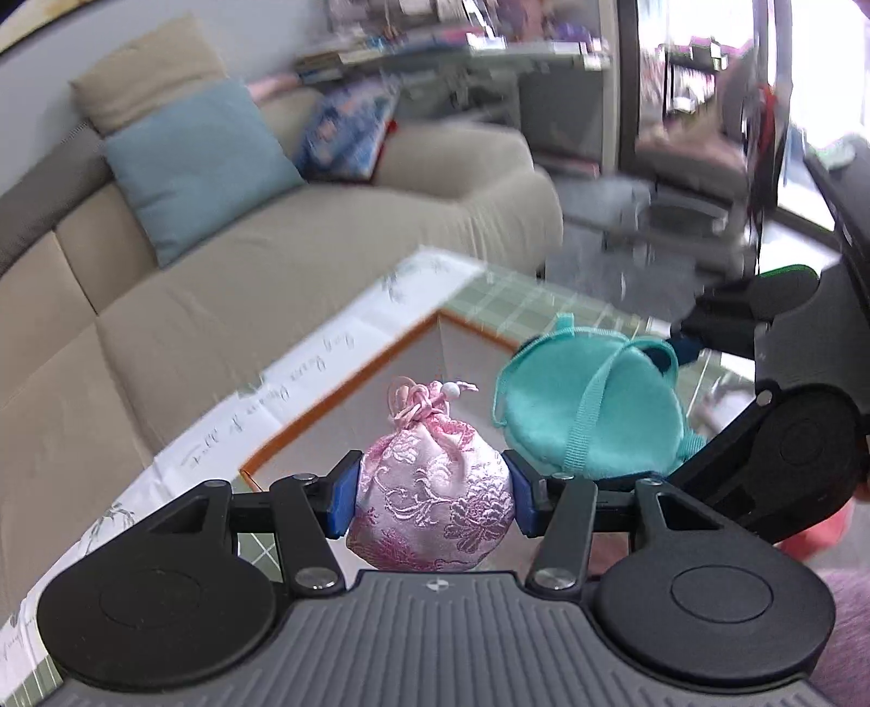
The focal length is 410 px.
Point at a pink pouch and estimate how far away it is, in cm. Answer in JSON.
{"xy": [429, 502], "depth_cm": 11.0}
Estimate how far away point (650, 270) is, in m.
1.177
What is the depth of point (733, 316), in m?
0.153
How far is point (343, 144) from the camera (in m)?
0.870
